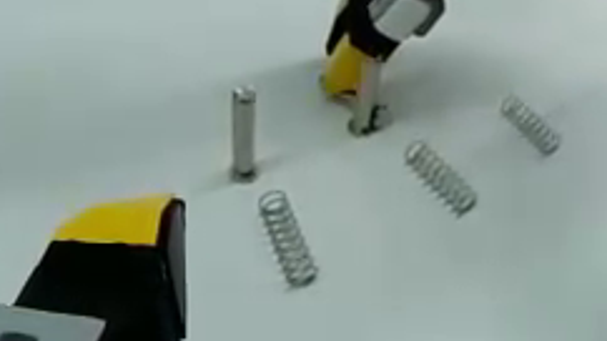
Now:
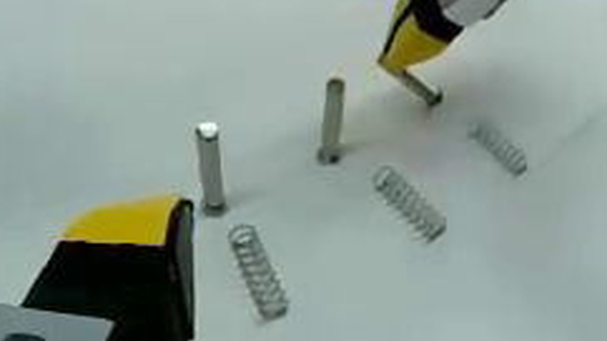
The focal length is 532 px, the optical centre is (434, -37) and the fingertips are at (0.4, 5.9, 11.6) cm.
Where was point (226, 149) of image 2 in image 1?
[258, 114]
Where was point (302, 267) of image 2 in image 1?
[330, 238]
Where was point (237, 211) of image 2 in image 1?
[268, 177]
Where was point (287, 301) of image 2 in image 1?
[315, 268]
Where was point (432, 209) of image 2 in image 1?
[463, 183]
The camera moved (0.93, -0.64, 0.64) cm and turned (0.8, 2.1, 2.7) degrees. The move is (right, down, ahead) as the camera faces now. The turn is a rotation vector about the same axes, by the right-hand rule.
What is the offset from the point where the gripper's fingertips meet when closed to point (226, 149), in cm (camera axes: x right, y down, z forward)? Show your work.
Match in image 1: (258, 114)
Lens distortion: too large to triangulate
Depth ≈ 30.6 cm
Right of the camera ≈ -13.2 cm
Down from the camera ≈ 11.8 cm
Offset = (right, down, depth) − fingertips = (-13.2, 11.8, 30.6) − (0.4, 5.9, 11.6) = (-13.6, 5.9, 19.0) cm
Would the fingertips close on that exact spot? no
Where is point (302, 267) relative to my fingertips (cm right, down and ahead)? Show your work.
Match in image 1: (330, 238)
Lens distortion: too large to triangulate
Depth ≈ 23.5 cm
Right of the camera ≈ -6.8 cm
Down from the camera ≈ 15.6 cm
Offset = (right, down, depth) − fingertips = (-6.8, 15.6, 23.5) − (0.4, 5.9, 11.6) = (-7.2, 9.7, 11.9) cm
Would the fingertips close on that exact spot? no
